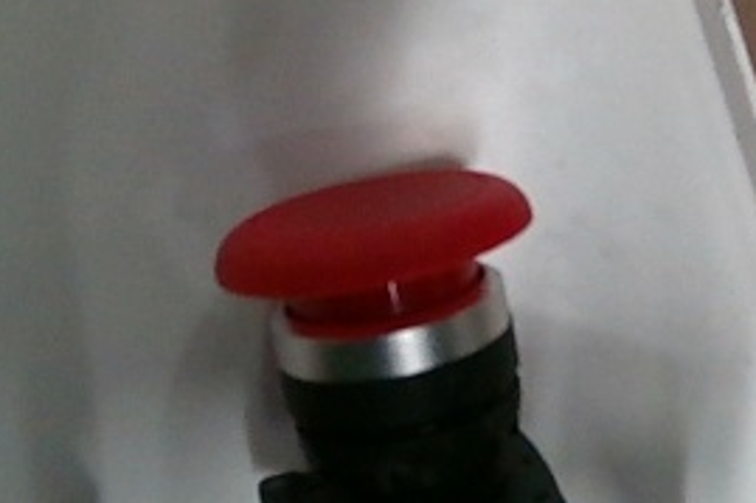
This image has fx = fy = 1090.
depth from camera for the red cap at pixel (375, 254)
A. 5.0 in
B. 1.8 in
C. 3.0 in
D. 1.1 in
A
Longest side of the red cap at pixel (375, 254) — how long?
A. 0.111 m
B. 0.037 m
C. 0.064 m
B
